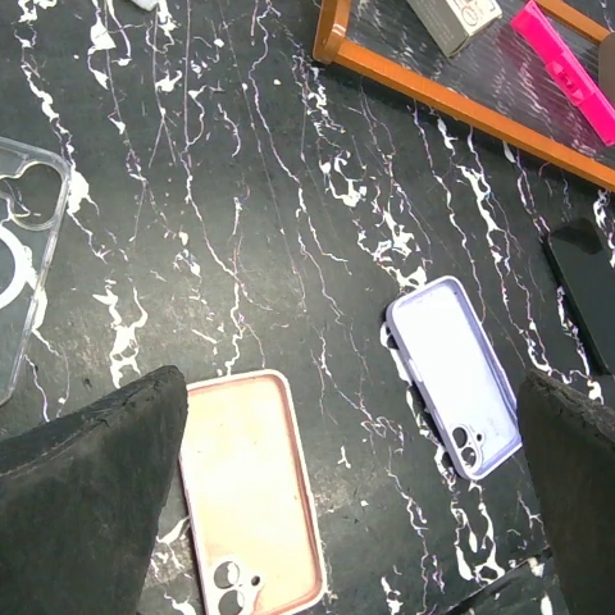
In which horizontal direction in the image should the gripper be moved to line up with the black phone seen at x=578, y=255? right
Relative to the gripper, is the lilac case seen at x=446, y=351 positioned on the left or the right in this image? right
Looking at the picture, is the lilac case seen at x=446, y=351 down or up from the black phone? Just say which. down
